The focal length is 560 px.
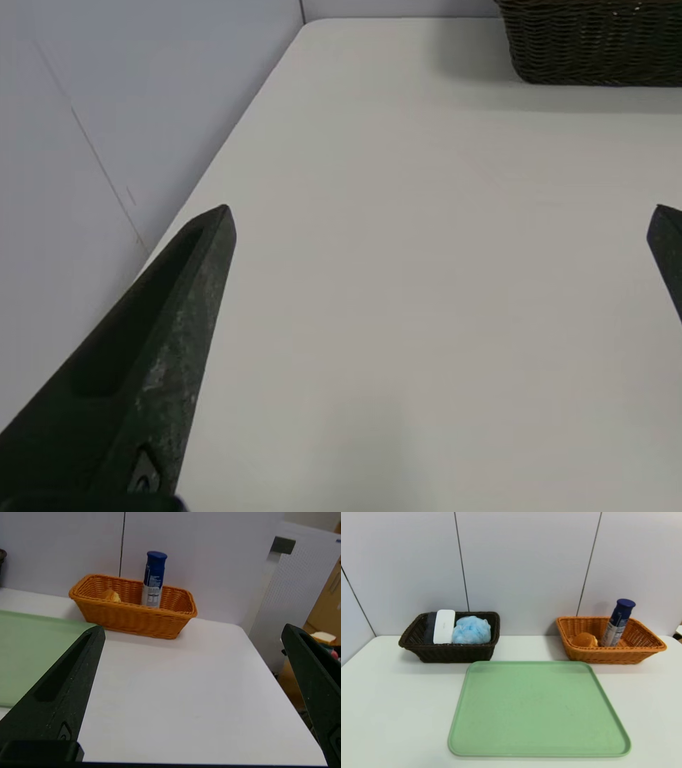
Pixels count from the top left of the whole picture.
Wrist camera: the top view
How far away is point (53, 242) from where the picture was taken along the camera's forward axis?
0.338 metres

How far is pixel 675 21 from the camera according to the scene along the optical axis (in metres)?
0.415

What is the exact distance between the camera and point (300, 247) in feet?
1.285

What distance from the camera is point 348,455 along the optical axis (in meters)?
0.282

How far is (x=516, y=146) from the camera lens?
43.6 centimetres

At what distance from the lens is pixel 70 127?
0.342 meters

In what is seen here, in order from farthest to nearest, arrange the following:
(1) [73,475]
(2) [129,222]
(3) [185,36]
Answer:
1. (3) [185,36]
2. (2) [129,222]
3. (1) [73,475]

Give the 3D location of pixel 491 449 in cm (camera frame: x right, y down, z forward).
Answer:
(7.5, 9.5, 27.1)

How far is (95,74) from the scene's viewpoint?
1.168 feet

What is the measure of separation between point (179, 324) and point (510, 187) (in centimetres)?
35.1

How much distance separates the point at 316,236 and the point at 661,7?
323mm

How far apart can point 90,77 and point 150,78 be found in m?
0.061

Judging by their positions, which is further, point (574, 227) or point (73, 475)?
point (574, 227)

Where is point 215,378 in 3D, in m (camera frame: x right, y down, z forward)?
(-0.070, 0.069, 0.325)

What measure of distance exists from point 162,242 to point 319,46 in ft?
1.041

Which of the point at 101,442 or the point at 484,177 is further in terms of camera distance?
the point at 484,177

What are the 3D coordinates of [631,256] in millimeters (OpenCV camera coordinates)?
(188, 1, 341)

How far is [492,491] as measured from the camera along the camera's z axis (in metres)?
0.257

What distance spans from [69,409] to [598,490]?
0.249m

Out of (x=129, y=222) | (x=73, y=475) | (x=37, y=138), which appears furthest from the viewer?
(x=129, y=222)

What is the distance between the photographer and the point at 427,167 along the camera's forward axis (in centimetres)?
43.4

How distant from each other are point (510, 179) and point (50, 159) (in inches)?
11.96

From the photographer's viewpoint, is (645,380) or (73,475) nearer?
(73,475)
